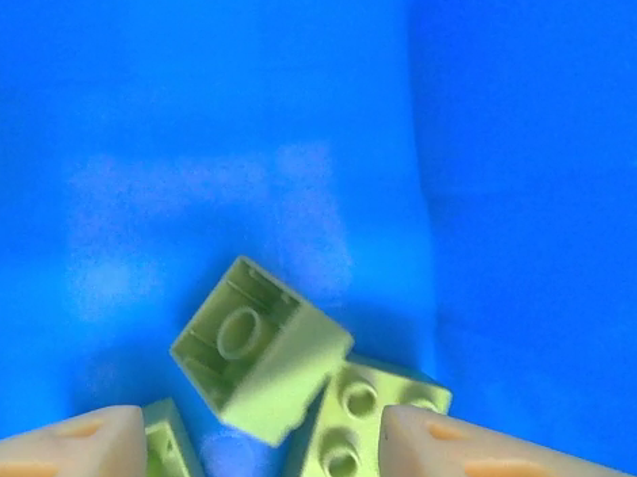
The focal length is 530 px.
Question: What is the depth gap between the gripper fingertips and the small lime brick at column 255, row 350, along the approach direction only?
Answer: 29 mm.

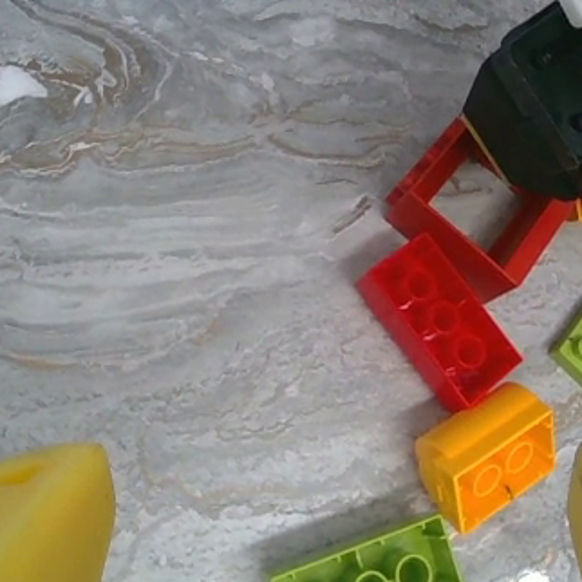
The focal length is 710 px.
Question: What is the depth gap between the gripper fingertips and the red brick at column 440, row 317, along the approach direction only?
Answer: 166 mm.

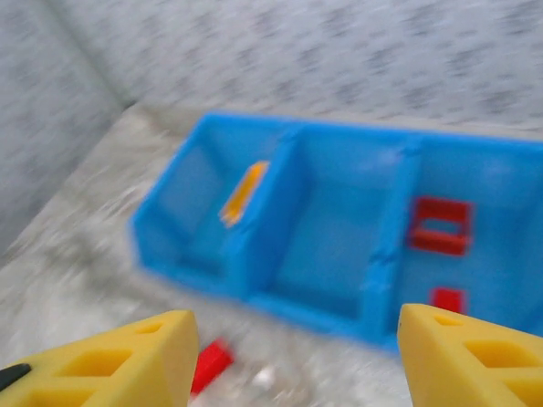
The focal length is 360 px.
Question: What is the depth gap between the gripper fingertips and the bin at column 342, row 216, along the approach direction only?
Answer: 366 mm.

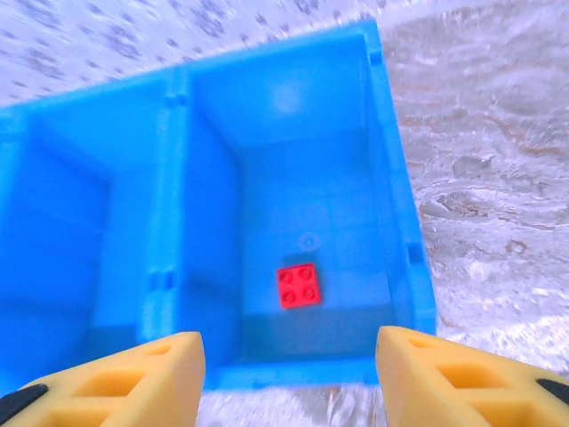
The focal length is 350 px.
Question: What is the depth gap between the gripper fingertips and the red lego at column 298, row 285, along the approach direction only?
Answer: 158 mm.

